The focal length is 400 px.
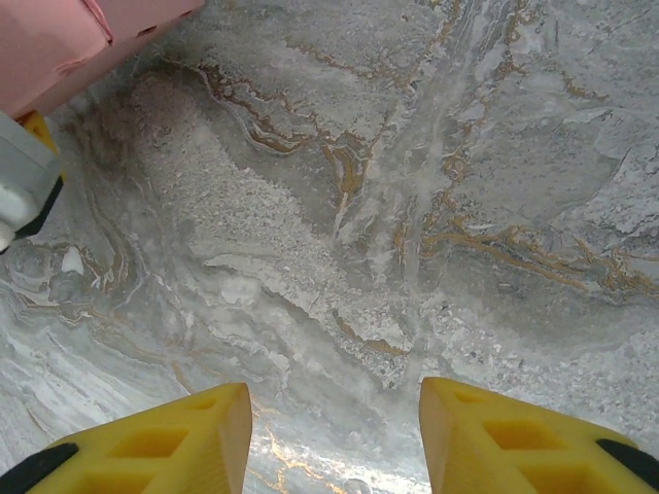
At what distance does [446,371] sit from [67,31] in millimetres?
198

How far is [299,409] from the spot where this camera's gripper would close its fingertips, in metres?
0.115

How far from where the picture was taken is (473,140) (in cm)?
17.4

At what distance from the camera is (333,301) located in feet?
0.638

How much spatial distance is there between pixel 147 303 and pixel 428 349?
165 mm

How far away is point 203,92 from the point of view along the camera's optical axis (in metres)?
0.231

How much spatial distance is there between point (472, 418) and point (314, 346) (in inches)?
5.18

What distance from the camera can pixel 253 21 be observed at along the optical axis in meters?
0.221

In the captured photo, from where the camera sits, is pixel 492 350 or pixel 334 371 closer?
pixel 492 350

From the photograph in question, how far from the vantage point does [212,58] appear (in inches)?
9.06

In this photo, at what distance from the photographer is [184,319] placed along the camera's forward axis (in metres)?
0.228

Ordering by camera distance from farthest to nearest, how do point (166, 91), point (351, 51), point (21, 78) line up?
point (166, 91), point (351, 51), point (21, 78)

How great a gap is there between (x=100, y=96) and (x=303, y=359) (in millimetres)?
219

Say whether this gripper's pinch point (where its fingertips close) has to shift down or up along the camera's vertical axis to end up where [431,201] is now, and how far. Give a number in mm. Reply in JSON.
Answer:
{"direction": "up", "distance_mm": 56}

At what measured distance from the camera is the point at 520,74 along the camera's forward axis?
0.551 ft

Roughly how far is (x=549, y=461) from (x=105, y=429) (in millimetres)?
73

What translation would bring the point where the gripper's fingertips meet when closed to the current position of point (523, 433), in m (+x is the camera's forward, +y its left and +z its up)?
(-0.022, -0.034, 0.002)

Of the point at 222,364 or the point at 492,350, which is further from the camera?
the point at 222,364

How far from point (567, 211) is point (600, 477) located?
127 millimetres

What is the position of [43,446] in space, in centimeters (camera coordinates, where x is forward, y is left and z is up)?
(26.9, 19.4, -13.4)

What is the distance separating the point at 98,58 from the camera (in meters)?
0.160

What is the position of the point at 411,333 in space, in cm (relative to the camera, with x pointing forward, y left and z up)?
(18.0, -3.6, -3.9)

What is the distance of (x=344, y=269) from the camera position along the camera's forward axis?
193 mm

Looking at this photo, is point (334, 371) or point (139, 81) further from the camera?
point (139, 81)

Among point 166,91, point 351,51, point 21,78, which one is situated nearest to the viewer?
point 21,78

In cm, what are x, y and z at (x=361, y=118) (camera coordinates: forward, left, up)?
(19.4, -1.5, 6.2)

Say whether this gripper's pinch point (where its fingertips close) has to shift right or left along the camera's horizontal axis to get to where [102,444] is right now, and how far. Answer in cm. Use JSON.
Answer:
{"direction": "left", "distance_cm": 3.9}
